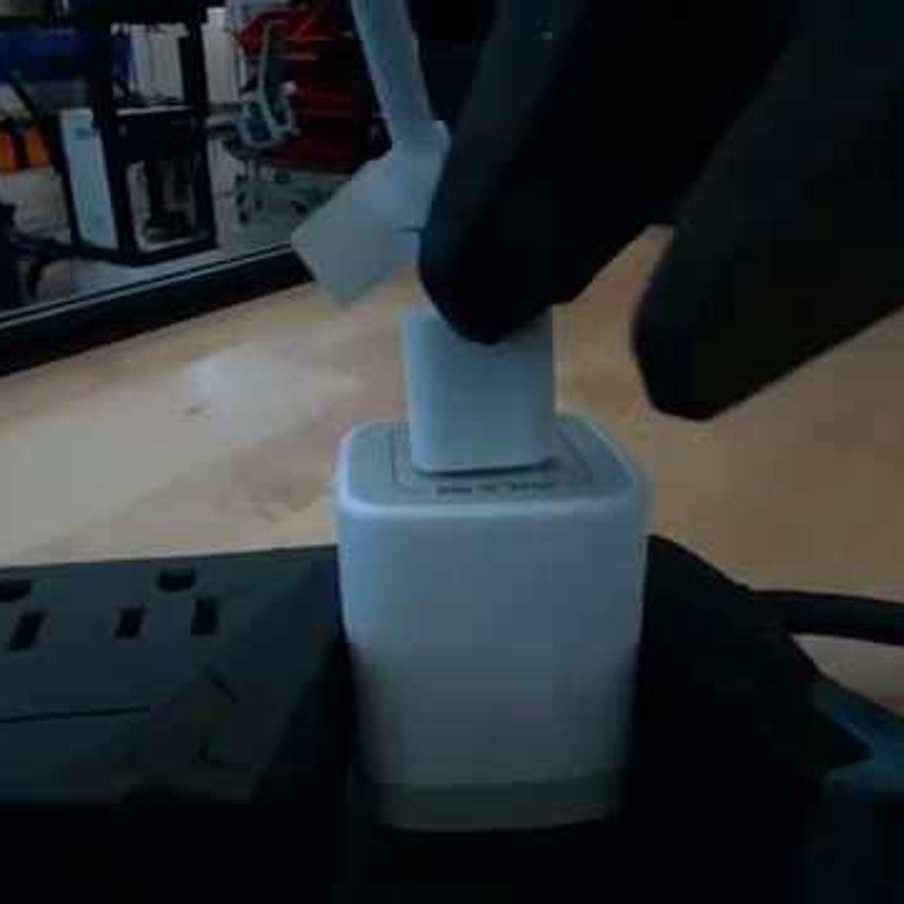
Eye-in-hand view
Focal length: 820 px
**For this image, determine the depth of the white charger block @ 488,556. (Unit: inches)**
The z-distance from the camera to the white charger block @ 488,556 is 3.2 inches.

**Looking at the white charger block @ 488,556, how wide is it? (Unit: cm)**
The true width of the white charger block @ 488,556 is 3.1 centimetres.

